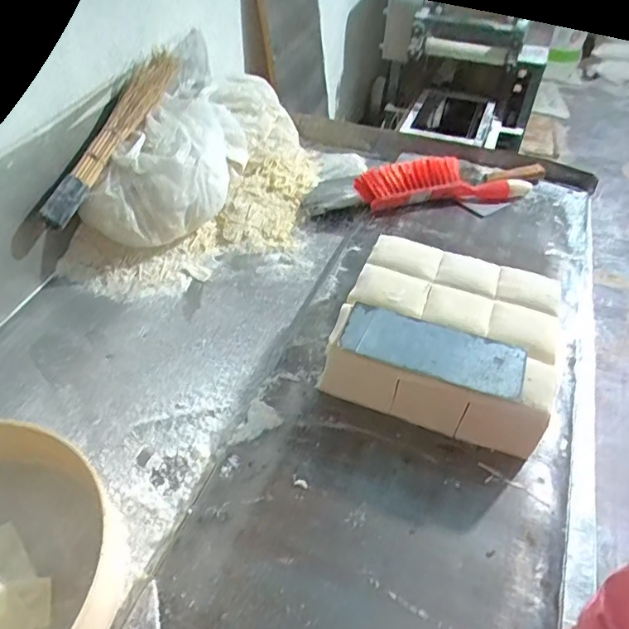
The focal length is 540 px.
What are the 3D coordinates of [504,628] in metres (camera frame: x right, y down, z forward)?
(0.172, 0.284, 0.491)

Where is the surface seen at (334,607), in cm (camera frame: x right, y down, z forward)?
(1.9, 26.9, 49.8)

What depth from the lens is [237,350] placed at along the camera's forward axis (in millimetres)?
753

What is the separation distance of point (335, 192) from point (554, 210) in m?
0.412

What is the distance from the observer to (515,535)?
55.7cm

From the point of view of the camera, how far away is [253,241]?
92.4 cm

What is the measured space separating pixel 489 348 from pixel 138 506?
1.403ft

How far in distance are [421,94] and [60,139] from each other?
1.754 meters

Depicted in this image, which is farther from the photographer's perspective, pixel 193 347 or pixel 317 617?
pixel 193 347

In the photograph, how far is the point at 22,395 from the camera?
687mm

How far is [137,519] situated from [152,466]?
0.064 metres

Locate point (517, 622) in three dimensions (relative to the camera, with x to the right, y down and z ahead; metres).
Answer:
(0.186, 0.282, 0.497)

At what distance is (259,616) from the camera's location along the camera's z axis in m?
0.494

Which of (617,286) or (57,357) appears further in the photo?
(617,286)

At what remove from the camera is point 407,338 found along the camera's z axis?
24.76 inches

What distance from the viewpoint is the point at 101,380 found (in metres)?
0.710

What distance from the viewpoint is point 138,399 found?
2.258 feet

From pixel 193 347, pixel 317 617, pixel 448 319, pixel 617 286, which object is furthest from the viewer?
pixel 617 286

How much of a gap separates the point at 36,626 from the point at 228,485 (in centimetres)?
20.9

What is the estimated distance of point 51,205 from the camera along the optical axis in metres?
0.757

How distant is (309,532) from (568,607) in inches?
10.14

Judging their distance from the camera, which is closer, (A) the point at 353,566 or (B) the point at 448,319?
(A) the point at 353,566

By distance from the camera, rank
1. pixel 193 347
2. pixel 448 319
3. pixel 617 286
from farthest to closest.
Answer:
pixel 617 286 → pixel 193 347 → pixel 448 319
